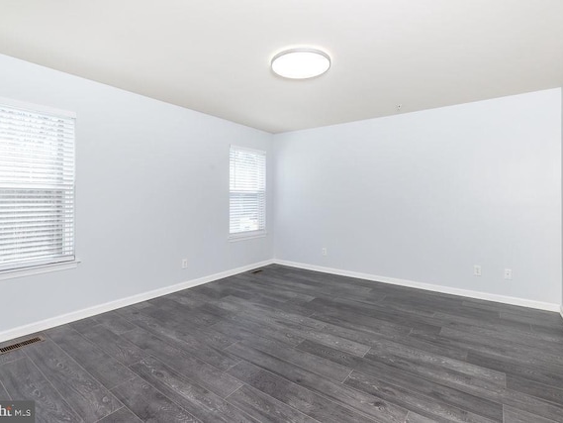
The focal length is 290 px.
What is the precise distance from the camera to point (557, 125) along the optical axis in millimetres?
3054

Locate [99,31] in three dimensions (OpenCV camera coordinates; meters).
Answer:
(-1.32, -1.30, 2.07)

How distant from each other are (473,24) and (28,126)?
365cm

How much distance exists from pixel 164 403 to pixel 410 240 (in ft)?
11.3

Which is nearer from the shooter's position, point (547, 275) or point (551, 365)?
point (551, 365)

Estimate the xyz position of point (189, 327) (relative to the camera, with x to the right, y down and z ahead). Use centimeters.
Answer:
(-87, 109, 270)

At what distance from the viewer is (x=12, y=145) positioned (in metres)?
2.46

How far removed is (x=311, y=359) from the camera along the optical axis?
7.11 feet

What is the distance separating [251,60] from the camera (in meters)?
2.49

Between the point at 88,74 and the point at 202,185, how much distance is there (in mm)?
1768

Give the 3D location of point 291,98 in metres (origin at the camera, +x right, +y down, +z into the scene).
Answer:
(0.12, -1.34, 3.39)

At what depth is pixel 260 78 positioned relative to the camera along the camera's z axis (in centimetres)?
285

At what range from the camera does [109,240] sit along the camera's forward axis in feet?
10.1

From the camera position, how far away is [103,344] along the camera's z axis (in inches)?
93.3

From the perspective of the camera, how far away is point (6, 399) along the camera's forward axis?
5.67 feet

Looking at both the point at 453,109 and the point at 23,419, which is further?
the point at 453,109

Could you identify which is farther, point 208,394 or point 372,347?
point 372,347

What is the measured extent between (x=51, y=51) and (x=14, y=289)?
6.69 ft

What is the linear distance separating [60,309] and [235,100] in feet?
9.41

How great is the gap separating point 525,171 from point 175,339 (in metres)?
4.06

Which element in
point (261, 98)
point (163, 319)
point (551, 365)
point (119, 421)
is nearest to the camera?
point (119, 421)

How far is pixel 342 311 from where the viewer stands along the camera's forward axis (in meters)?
3.11

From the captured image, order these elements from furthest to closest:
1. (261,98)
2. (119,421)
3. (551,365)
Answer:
(261,98)
(551,365)
(119,421)
